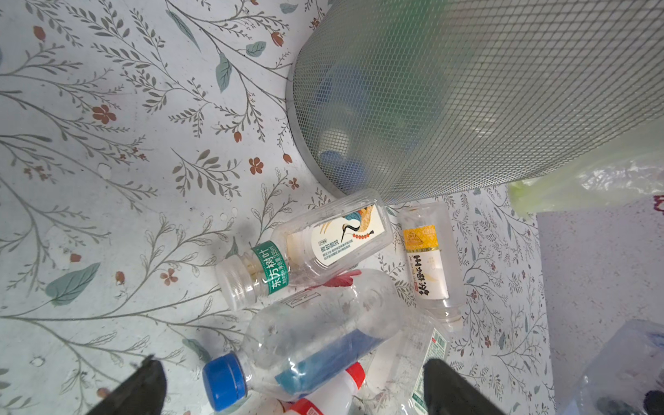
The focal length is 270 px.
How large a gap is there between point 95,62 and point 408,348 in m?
0.416

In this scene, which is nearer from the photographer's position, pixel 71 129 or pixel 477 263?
pixel 71 129

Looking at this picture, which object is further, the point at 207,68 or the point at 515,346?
the point at 515,346

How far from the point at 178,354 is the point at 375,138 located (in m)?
0.231

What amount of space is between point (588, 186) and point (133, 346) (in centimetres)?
31.7

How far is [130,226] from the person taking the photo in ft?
0.623

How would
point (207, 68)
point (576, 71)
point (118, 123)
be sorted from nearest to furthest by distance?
1. point (576, 71)
2. point (118, 123)
3. point (207, 68)

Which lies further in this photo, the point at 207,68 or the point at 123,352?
the point at 207,68

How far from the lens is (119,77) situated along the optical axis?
20.5 cm

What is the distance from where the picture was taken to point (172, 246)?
0.206 meters

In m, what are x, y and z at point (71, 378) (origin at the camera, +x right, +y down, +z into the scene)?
(-0.168, 0.104, 0.153)

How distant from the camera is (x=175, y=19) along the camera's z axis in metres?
0.245

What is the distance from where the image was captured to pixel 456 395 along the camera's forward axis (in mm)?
82

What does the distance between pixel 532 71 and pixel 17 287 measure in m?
0.319

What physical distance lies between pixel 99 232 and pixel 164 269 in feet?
0.167

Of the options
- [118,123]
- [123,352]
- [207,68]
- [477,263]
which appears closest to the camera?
[123,352]

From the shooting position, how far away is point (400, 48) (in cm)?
20.2

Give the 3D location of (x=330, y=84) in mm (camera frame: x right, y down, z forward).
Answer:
(-4, -104, 254)

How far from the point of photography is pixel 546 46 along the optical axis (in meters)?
0.149

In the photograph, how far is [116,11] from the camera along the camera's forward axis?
213 millimetres

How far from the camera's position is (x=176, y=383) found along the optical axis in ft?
0.620

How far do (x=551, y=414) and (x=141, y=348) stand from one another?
74.4cm

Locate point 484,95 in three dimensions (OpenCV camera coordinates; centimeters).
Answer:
(9.1, -6.3, 18.3)
